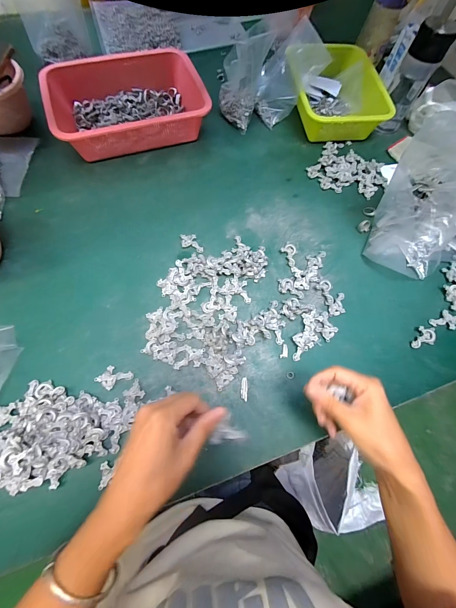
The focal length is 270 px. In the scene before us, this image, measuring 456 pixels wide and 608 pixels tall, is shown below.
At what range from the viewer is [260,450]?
0.365m

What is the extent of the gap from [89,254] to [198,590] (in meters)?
0.468

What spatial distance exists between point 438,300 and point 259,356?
13.17 inches

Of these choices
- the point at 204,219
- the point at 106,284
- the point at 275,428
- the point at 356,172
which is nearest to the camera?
the point at 275,428

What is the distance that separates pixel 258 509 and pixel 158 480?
0.322m

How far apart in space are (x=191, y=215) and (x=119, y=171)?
19.7cm

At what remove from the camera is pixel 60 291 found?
0.449 m

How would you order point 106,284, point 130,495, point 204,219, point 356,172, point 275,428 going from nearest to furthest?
point 130,495 < point 275,428 < point 106,284 < point 204,219 < point 356,172

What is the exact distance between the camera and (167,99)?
24.30 inches

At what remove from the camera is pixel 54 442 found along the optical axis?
1.076 ft

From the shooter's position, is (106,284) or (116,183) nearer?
(106,284)

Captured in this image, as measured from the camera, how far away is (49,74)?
20.88 inches

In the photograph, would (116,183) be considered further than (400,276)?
Yes

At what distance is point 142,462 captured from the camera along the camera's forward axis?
0.215 metres

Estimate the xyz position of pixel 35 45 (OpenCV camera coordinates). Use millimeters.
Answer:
(-421, -566, 583)

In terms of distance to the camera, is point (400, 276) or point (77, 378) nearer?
point (77, 378)

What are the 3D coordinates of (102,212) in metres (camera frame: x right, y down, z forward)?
(-0.239, -0.176, 0.509)

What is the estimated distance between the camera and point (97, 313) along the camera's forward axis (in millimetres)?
436

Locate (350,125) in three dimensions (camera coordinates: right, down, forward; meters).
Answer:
(0.275, -0.403, 0.600)

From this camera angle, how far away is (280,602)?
19.8cm

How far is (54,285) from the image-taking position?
0.451 meters

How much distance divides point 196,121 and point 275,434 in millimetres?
604

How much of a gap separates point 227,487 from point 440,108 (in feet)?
3.082
